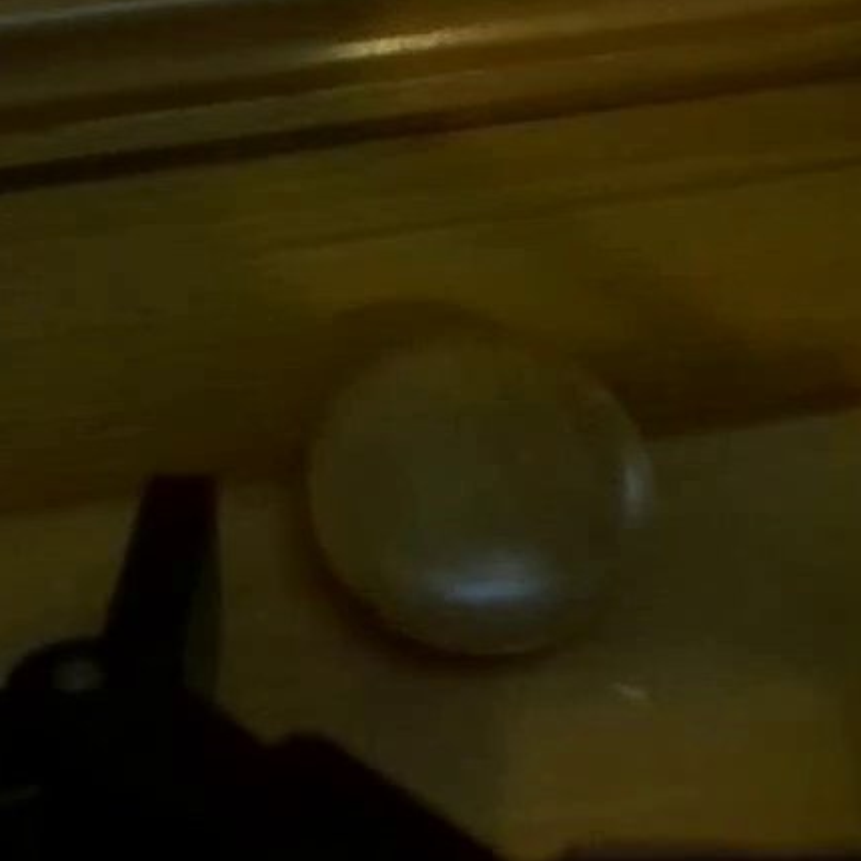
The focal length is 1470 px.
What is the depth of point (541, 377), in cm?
20.4
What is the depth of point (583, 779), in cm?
18.2
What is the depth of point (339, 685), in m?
0.187
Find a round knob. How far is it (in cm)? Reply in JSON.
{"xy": [473, 495], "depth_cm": 19.0}
